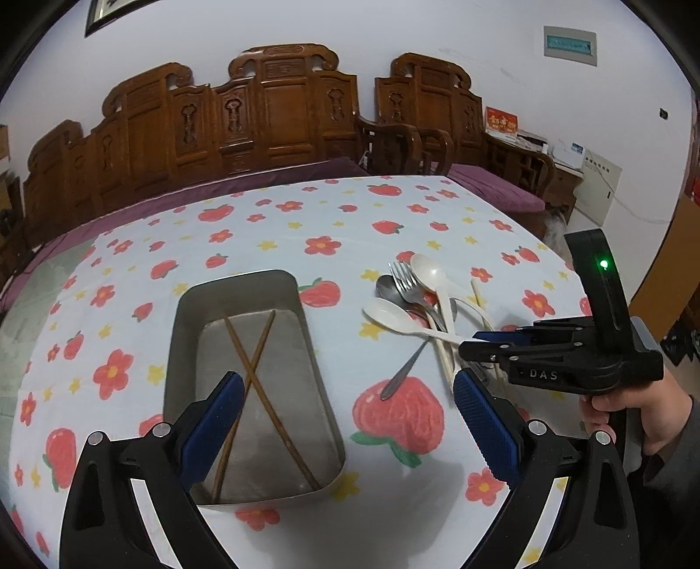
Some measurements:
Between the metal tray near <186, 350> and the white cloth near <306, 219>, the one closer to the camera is the metal tray.
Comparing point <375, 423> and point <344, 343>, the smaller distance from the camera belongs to point <375, 423>.
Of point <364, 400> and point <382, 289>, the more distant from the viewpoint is point <382, 289>.
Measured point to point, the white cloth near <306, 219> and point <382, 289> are 23.7 centimetres apart.
